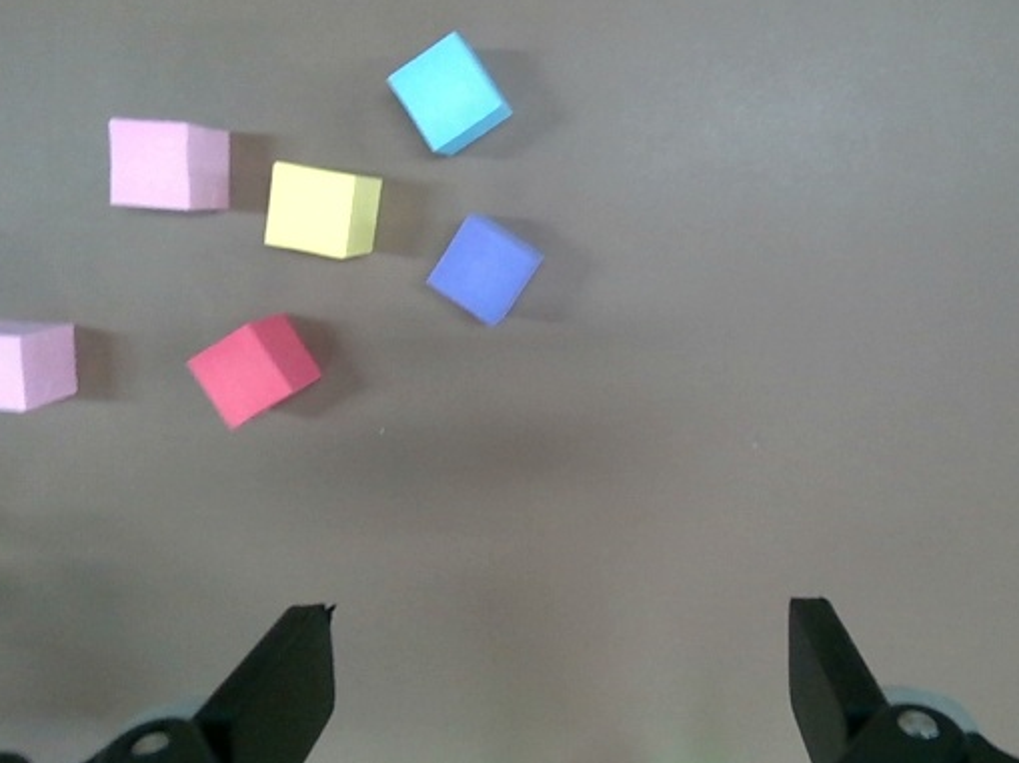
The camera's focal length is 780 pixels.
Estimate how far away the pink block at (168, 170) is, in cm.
56.2
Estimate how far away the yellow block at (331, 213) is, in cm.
56.7
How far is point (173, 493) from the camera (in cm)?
66.9
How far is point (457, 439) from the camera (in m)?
0.653
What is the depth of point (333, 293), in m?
0.637
